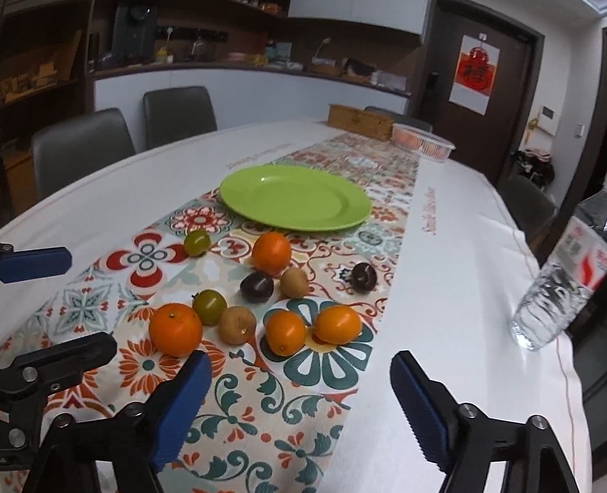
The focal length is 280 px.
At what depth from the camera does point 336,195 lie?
437mm

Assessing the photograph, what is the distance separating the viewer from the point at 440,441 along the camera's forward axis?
0.058 metres

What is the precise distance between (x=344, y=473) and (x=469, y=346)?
17.7 cm

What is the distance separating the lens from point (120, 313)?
199mm

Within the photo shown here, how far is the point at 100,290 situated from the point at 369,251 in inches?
11.96

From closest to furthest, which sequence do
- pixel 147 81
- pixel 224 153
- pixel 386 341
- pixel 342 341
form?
pixel 342 341, pixel 386 341, pixel 224 153, pixel 147 81

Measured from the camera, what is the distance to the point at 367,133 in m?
1.022

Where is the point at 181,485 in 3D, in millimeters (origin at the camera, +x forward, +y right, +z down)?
(103, -71, 135)

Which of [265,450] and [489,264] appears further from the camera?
[489,264]

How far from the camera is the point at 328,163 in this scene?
0.605 meters

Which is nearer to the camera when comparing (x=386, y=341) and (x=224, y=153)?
(x=386, y=341)

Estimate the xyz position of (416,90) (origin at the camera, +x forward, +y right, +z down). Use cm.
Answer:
(182.0, 88.7, -126.4)

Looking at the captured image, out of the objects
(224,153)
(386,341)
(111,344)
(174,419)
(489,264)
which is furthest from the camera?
(224,153)

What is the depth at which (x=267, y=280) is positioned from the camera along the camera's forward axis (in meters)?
0.233

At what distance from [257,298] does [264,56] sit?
2.505 metres

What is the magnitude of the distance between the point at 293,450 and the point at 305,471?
1.6 cm

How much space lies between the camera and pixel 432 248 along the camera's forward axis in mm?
369

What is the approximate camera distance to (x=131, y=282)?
0.231m

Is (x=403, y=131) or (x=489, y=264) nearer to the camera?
(x=489, y=264)

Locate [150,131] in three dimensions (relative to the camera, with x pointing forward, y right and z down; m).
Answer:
(0.937, -0.611, -0.484)

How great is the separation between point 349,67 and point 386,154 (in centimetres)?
156.2

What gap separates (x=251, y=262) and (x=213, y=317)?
92mm

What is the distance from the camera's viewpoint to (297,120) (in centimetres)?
108.0
